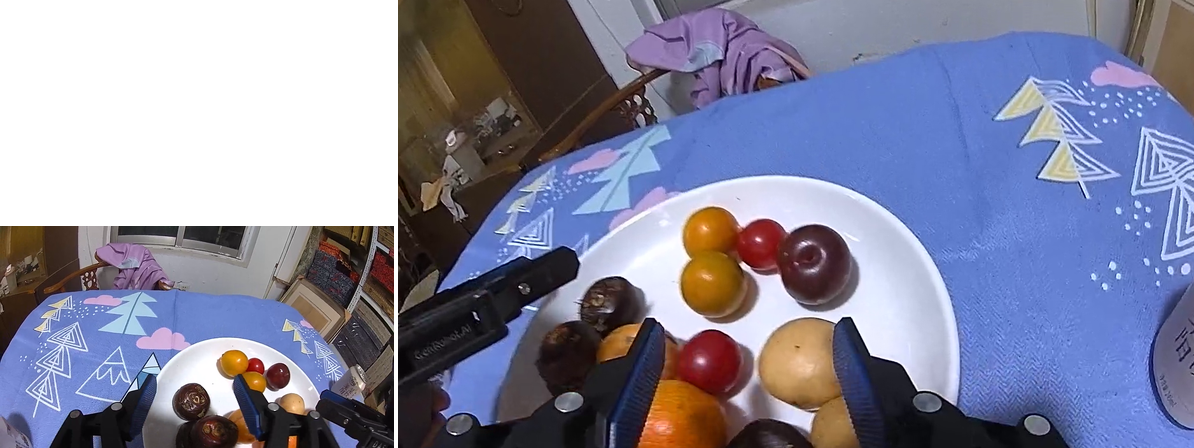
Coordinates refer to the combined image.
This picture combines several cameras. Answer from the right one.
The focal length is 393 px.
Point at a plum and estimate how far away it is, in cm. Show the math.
Pixel: (814, 265)
Endpoints: (798, 228), (832, 301)
Size in pixels = √((832 − 798)² + (301 − 228)²) = 81 px
True size ≈ 4.0 cm
Depth = focal length × true size ÷ size in pixels = 393 × 4.0 ÷ 81 = 19.4 cm
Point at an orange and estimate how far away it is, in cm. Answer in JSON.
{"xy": [679, 427], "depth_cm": 13.6}
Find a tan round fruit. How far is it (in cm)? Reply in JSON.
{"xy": [798, 370], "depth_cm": 15.1}
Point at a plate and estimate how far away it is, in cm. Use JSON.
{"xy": [912, 252], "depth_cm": 17.1}
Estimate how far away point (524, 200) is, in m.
0.497
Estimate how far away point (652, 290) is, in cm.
25.4
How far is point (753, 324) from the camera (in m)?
0.211
